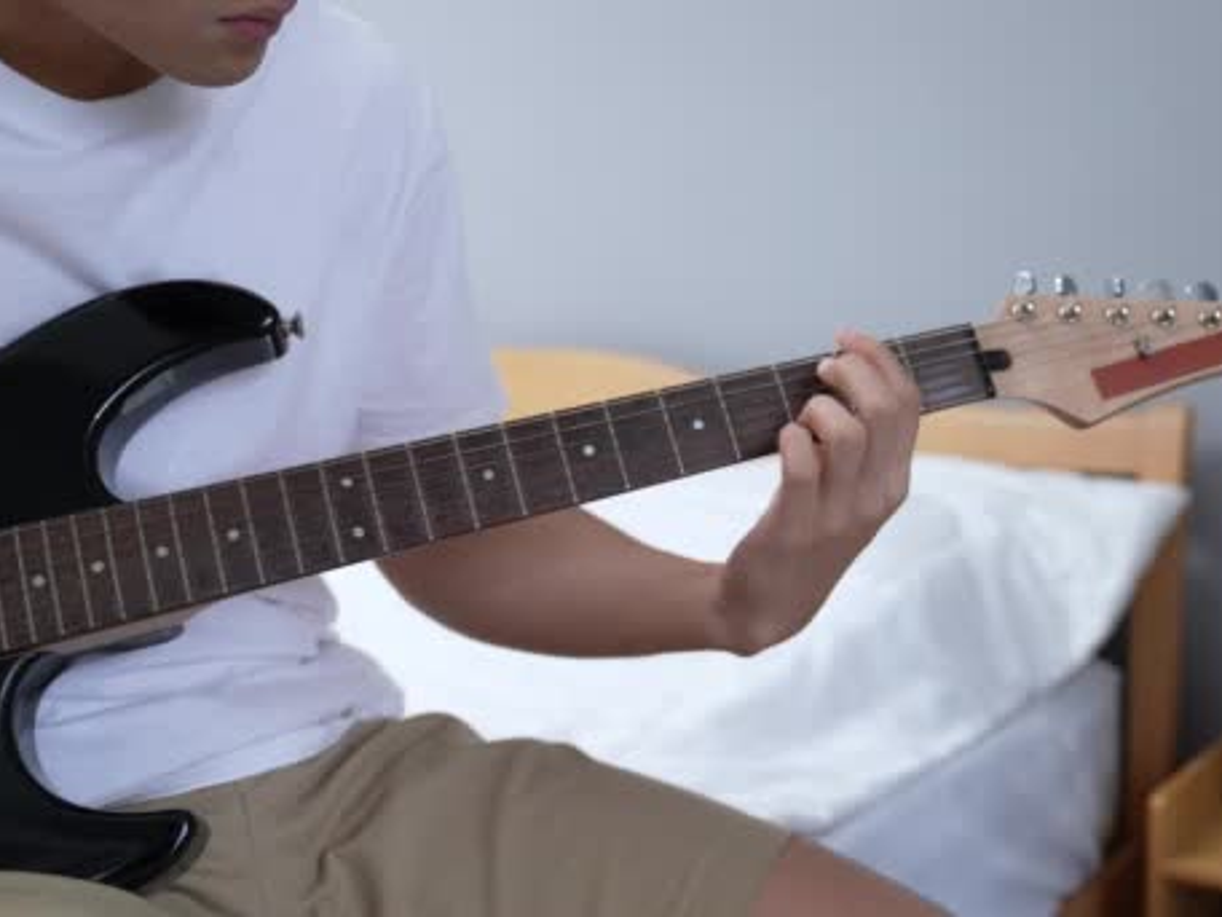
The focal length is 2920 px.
Kindly provide the distance between the fret at pixel (65, 577) and the headstock at pixel (1132, 344). (in metres)
=> 0.58
Report the depth value at the fret at pixel (65, 577). (in metres)
=> 1.43
Work out how far pixel (247, 194) is from the camera's viewpoint. (in metres)
=> 1.55
Where along the depth axis is pixel (874, 414), counting from the camera, in metres?
=> 1.50
What's the camera's distance to the headstock, in metres?
=> 1.59
what's the real distance pixel (44, 489) to pixel (874, 414)
(in metres)
=> 0.42
